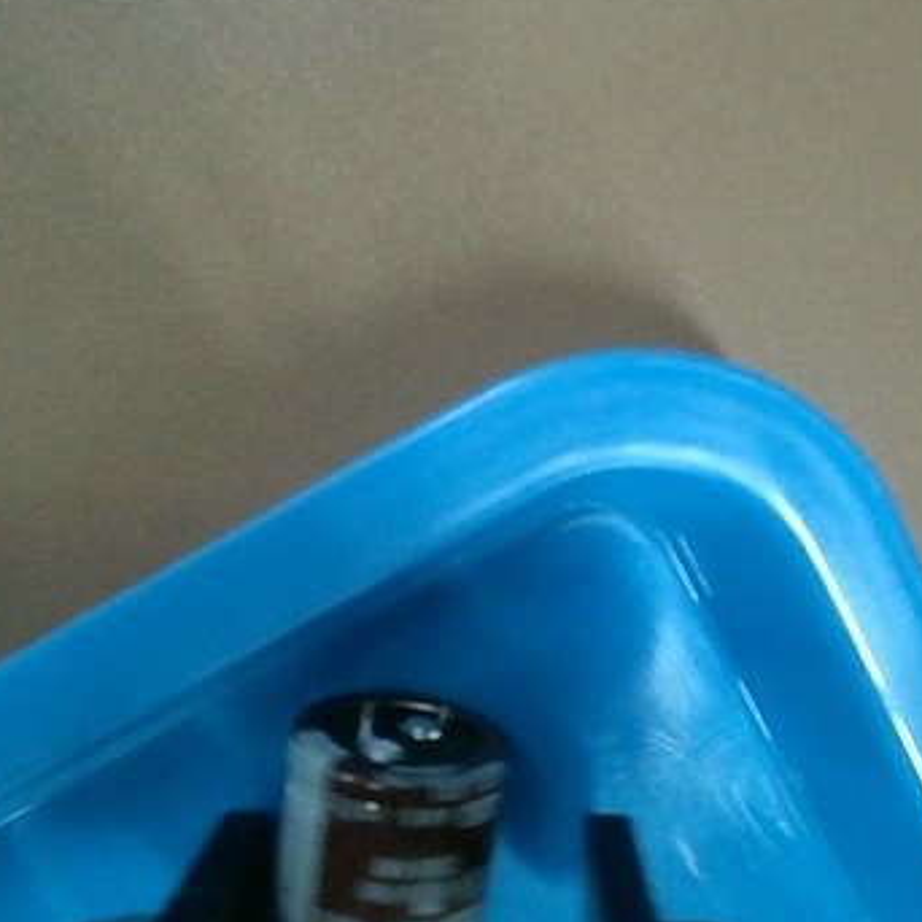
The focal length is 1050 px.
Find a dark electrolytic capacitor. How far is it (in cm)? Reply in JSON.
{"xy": [394, 780], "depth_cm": 12.8}
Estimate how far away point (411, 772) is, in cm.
13.0
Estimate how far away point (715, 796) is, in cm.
16.2
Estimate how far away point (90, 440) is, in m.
0.15
